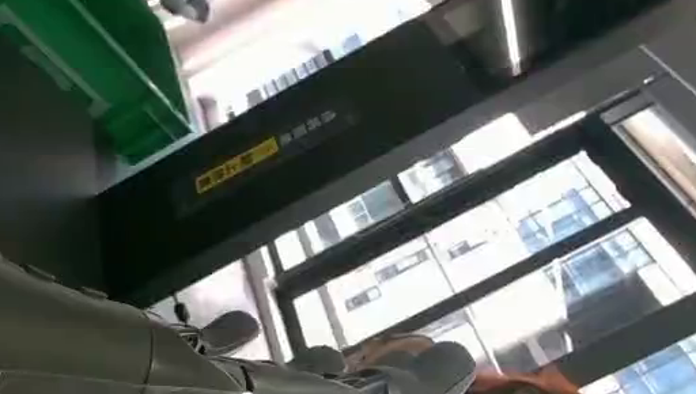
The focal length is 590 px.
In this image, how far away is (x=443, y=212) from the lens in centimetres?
345.5

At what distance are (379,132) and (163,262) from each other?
23.2 centimetres

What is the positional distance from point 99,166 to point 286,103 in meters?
0.250

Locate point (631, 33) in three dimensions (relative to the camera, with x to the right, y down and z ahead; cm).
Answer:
(24.3, -14.1, 50.9)

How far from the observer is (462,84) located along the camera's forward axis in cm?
53.4

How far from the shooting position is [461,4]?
1.914ft

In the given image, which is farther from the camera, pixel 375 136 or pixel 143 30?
pixel 143 30

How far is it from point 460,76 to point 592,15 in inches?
4.85

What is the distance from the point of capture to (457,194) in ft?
11.309

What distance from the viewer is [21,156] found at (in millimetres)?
521

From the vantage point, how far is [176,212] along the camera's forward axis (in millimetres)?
570

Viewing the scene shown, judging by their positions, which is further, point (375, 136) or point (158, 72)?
point (158, 72)

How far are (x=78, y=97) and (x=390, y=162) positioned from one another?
425 millimetres

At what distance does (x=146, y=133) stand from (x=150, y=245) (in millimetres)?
287

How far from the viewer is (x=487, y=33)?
553 mm

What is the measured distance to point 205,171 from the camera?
23.12 inches

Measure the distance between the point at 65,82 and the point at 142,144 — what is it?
137 millimetres

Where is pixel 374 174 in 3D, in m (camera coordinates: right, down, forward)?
(0.024, -0.020, 0.539)

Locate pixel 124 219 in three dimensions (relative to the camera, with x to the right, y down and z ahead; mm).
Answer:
(-226, 23, 587)

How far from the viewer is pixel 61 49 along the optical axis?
665 mm

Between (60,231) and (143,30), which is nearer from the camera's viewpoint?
(60,231)
